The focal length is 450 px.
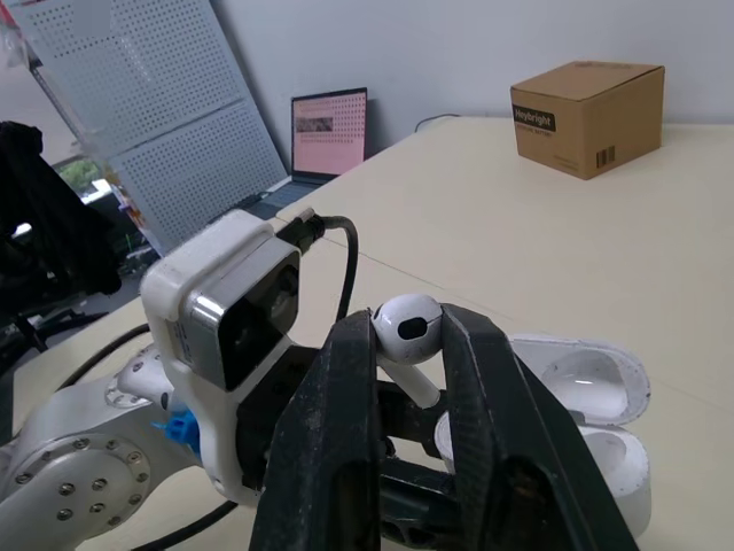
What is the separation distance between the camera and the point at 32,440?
191 mm

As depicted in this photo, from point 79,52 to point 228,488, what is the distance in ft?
4.494

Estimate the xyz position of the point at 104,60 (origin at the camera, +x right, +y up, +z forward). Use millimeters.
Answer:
(-703, 581, 1176)

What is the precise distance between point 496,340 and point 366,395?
1.05 inches

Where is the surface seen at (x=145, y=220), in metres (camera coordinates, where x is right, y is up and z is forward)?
(-0.691, 0.178, 1.373)

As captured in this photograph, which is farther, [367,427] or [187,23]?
[187,23]

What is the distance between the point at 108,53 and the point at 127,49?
0.050m

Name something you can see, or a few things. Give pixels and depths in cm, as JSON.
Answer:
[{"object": "earbud", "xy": [403, 319], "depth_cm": 9.4}]

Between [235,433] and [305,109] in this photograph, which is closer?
[235,433]

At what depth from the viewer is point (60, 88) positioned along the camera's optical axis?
1.152 metres

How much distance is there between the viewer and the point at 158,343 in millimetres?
141

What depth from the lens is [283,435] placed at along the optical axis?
0.066m

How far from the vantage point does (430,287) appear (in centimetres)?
44.4

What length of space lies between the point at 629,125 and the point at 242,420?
52.0 centimetres

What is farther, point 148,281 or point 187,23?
point 187,23

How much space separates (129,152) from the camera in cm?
127.8

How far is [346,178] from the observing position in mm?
750

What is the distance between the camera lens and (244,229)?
14.5 centimetres
